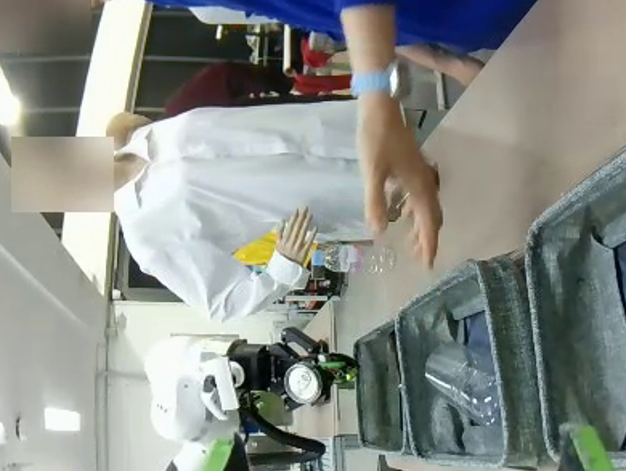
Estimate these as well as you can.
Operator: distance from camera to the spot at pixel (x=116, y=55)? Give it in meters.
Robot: About 5.55 meters
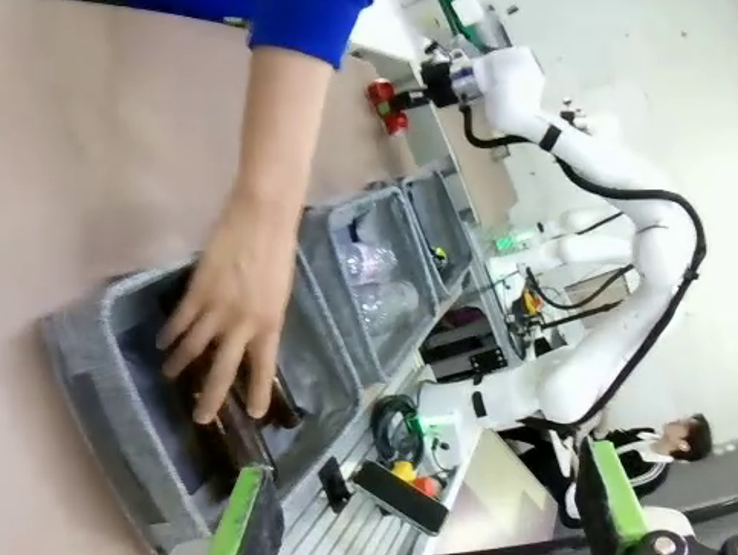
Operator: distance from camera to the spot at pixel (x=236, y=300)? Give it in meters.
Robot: About 0.43 meters
